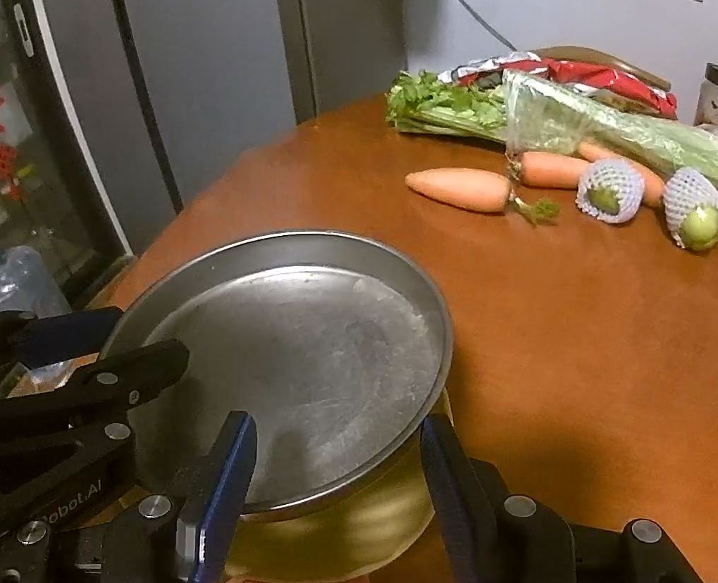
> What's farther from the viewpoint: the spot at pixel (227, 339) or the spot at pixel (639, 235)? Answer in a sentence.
Of the spot at pixel (227, 339) and the spot at pixel (639, 235), the more distant from the viewpoint is the spot at pixel (639, 235).
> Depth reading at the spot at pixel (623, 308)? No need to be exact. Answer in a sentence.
In this image, the depth of the spot at pixel (623, 308) is roughly 25 cm.
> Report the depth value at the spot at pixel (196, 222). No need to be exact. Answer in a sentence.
Relative to the camera, the spot at pixel (196, 222) sits at a depth of 35 cm.
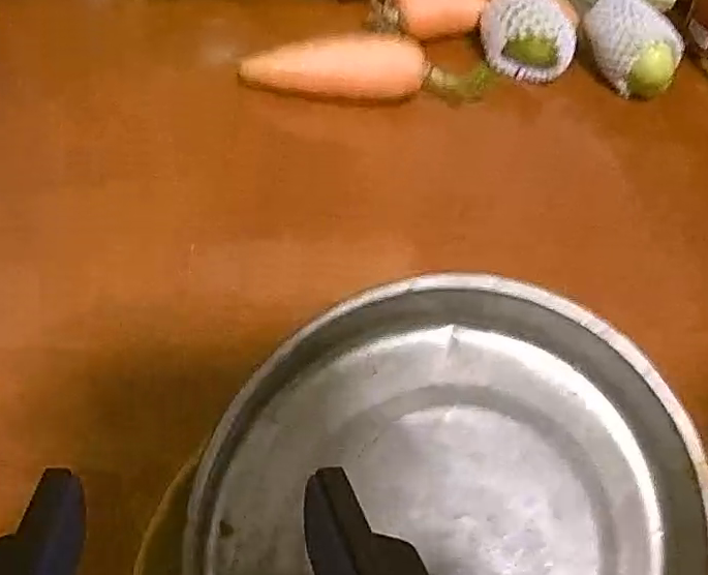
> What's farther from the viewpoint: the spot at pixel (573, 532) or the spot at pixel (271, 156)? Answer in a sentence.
Of the spot at pixel (573, 532) and the spot at pixel (271, 156), the more distant from the viewpoint is the spot at pixel (271, 156).
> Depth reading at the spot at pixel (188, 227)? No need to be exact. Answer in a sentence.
In this image, the depth of the spot at pixel (188, 227) is roughly 24 cm.
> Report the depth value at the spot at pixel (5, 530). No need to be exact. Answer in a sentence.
Relative to the camera, the spot at pixel (5, 530) sits at a depth of 15 cm.
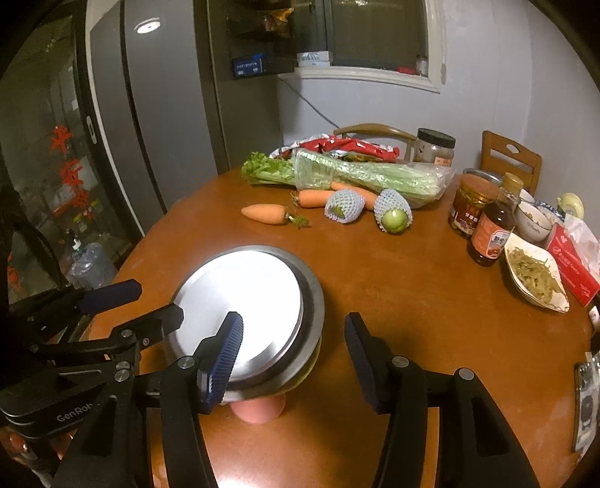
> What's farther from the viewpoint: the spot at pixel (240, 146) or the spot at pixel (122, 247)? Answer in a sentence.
Of the spot at pixel (240, 146) and the spot at pixel (122, 247), the more distant from the viewpoint is the spot at pixel (122, 247).
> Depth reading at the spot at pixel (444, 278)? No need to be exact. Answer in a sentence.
In this image, the depth of the spot at pixel (444, 278) is roughly 28 cm.
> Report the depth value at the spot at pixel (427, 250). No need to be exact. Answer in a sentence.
Relative to the camera, the spot at pixel (427, 250) sits at a depth of 32 cm.
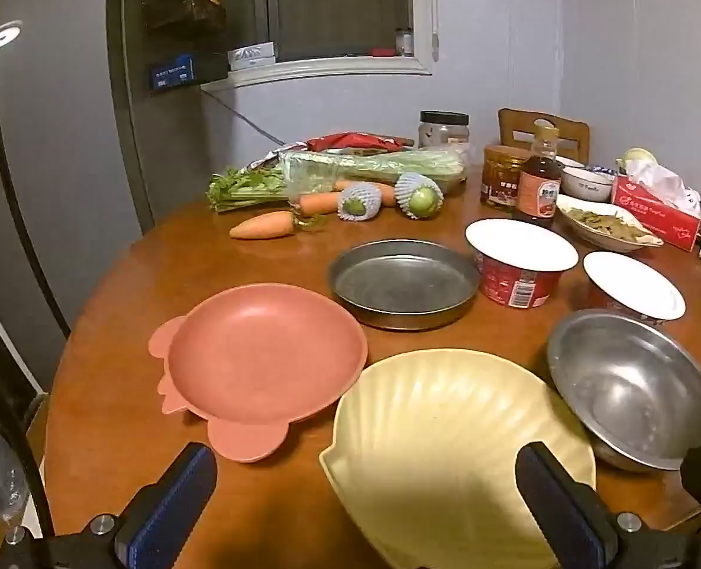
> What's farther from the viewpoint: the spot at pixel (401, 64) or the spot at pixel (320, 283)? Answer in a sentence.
Of the spot at pixel (401, 64) and the spot at pixel (320, 283), the more distant from the viewpoint is the spot at pixel (401, 64).
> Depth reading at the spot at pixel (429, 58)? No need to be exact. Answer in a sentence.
In this image, the depth of the spot at pixel (429, 58) is roughly 126 cm.
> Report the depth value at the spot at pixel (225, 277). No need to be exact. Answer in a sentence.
Relative to the camera, the spot at pixel (225, 277) sits at a depth of 40 cm.
